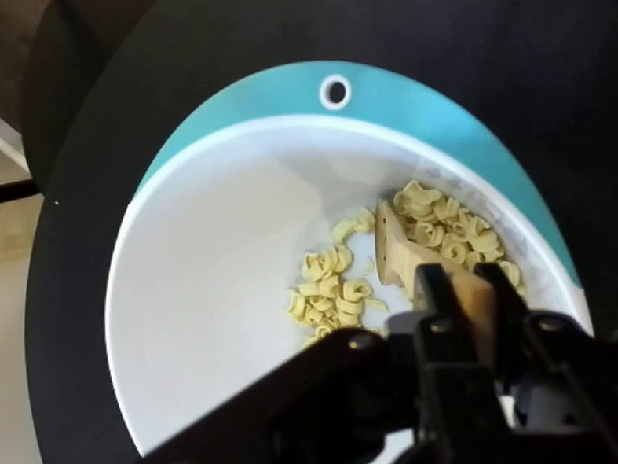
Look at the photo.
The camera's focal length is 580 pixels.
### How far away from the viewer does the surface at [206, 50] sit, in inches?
roughly 18.6 in

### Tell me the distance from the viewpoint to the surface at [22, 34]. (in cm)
roughly 162.0 cm

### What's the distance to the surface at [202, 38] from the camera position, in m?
roughly 0.471 m

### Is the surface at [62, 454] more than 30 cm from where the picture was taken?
yes

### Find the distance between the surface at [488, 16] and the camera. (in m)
roughly 0.371 m

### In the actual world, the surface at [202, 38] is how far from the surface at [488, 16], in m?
roughly 0.224 m

